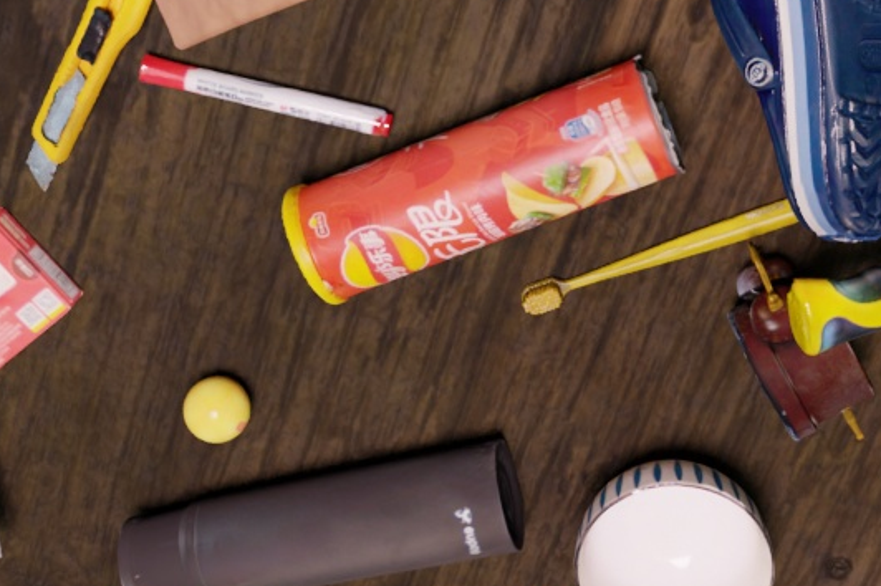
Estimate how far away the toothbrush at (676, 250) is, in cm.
87.6
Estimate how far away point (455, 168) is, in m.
0.806
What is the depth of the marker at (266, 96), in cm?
86.4
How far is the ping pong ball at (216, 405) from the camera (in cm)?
92.0
